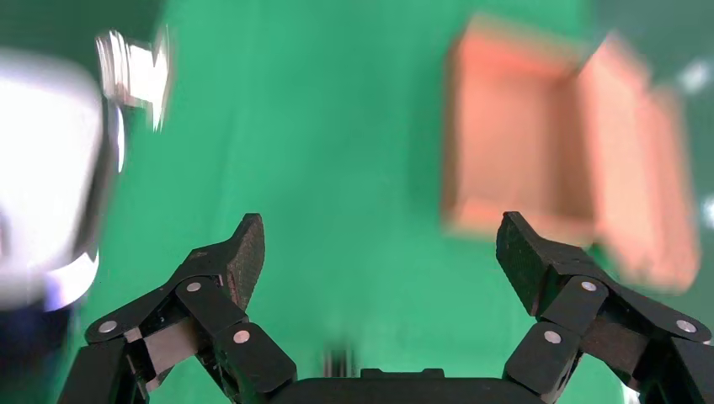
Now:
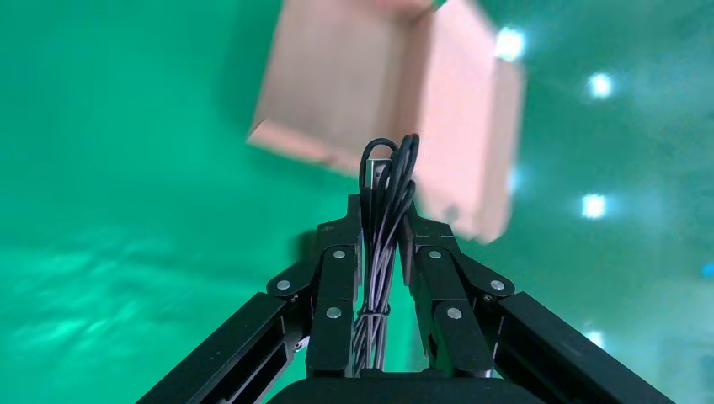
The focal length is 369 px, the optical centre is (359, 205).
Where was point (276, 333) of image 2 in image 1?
on the gripper
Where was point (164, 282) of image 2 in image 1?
[394, 317]
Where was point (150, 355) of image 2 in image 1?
hidden
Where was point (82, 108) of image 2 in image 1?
[308, 170]
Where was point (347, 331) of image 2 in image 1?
on the gripper
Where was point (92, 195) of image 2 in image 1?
[327, 246]
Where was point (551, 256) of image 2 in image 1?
out of view
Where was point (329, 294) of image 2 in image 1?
on the gripper
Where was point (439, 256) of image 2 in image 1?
on the gripper
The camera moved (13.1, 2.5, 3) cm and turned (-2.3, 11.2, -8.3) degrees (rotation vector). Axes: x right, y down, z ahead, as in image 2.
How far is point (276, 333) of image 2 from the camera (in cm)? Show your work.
Match in image 1: it moves with the camera, so can't triangulate
Estimated depth ≈ 9.0 cm
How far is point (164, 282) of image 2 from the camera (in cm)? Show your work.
Match in image 1: (394, 317)
Lens distortion: small
With the camera's turn undone = (394, 317) rotated by (2.3, -11.2, 8.3) degrees = (306, 300)
Parallax in x = 306 - 164 = 142 px
Pixels from centre = 306 - 359 = -53 px
Depth = (focal length × move right - pixels from centre × move ahead) / parallax = (369 × 13.1 - (-53) × 3) / 142 = (4833.9 - (-159)) / 142 = 4992.9 / 142 = 35.2 cm
